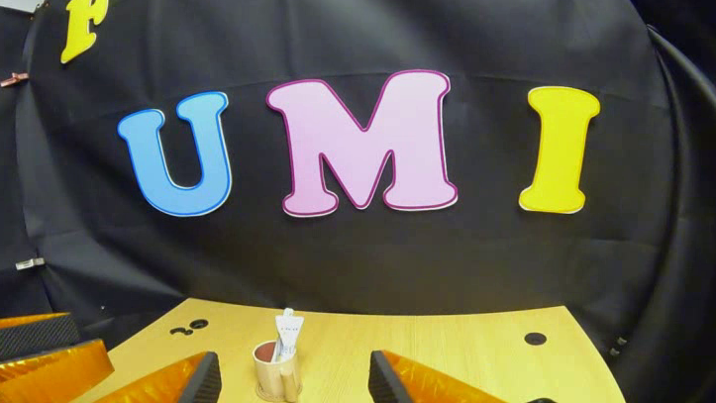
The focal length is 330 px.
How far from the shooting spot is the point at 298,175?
629 millimetres

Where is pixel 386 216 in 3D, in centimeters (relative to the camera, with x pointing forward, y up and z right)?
(64.1, -3.3, 5.9)

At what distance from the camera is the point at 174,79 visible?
579 mm

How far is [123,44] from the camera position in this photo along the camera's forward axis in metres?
0.545

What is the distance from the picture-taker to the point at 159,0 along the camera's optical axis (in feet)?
1.688

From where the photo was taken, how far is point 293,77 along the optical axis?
1.895 feet

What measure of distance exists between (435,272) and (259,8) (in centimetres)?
74.8

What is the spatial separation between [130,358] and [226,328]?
27.4cm

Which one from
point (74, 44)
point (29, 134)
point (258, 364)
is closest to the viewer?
point (258, 364)

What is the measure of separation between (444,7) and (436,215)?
0.483m

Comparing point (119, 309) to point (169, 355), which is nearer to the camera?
point (169, 355)

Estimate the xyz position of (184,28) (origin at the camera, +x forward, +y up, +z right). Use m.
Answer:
(0.544, 0.458, -0.363)

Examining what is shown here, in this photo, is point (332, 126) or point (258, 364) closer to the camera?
point (258, 364)

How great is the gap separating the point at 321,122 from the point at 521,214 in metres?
0.464

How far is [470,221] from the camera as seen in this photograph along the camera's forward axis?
2.071 ft

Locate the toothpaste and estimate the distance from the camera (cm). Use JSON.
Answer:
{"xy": [287, 333], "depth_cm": 45.6}

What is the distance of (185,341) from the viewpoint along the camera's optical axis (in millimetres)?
633

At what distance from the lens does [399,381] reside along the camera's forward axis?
0.110m
